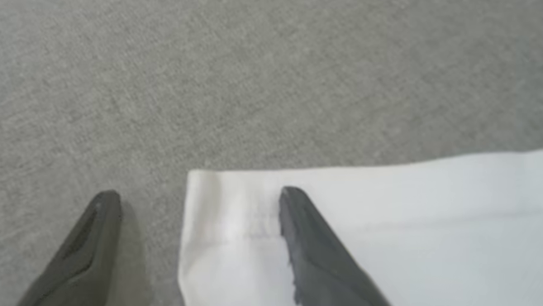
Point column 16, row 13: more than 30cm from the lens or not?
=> No.
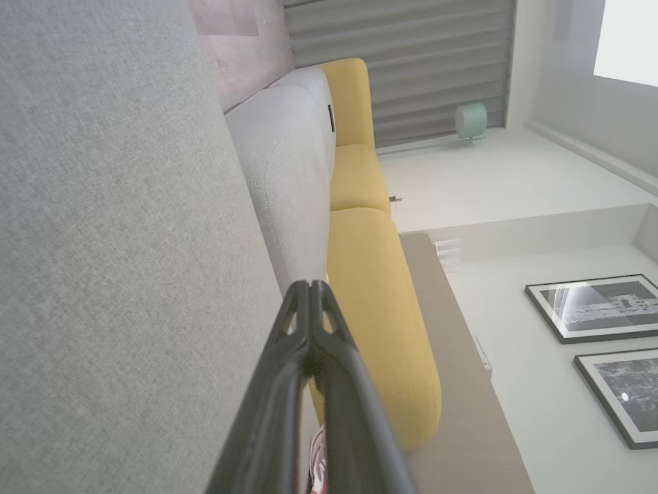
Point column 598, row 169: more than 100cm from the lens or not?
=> Yes.
